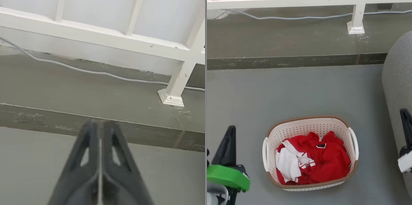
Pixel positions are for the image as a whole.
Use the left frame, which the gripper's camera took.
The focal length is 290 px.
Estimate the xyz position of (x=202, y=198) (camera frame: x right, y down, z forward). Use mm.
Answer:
(247, 239, 707)

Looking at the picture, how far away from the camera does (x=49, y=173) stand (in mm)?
654

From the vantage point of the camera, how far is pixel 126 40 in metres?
0.773

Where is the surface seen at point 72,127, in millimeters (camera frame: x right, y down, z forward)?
(-79, 66, 759)

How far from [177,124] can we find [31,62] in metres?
0.488

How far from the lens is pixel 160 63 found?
3.461 feet

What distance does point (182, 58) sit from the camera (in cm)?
82.4

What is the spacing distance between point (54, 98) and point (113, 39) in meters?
0.222

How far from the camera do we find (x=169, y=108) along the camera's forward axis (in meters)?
0.879

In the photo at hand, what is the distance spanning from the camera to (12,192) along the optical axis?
1.941 feet

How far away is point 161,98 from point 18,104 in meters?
0.444

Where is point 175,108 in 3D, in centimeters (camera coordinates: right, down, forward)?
(22.5, 1.7, 89.3)

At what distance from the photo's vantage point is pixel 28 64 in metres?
0.889

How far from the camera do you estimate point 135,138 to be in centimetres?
79.9

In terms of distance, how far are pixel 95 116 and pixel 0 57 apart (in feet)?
1.219

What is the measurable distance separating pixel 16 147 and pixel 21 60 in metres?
0.321

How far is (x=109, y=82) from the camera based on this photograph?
919 millimetres
